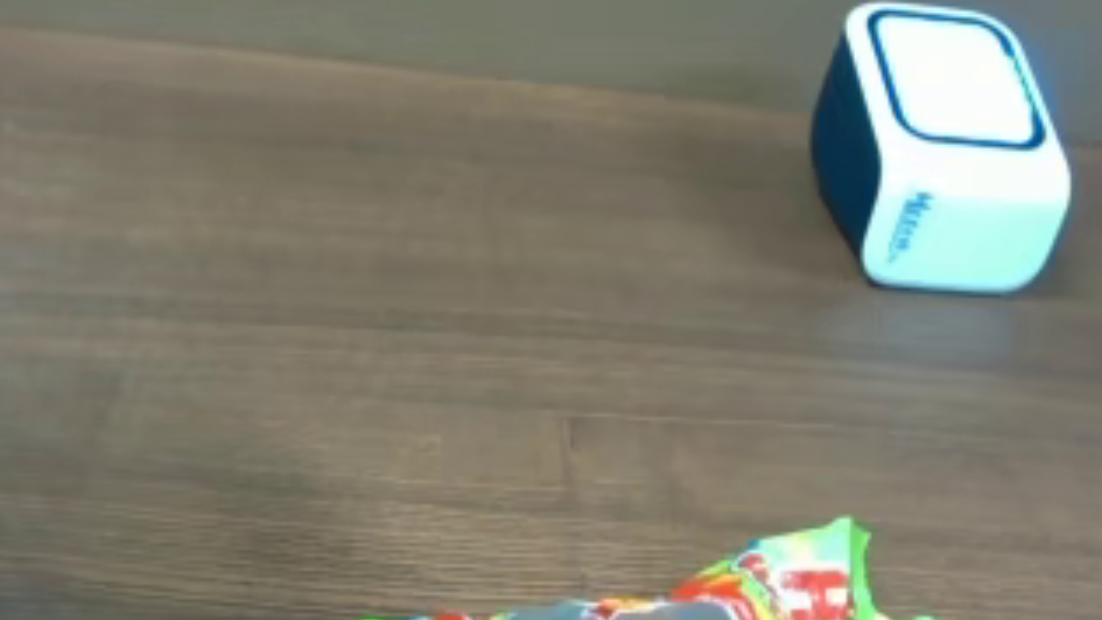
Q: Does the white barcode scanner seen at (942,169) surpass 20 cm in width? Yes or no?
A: No
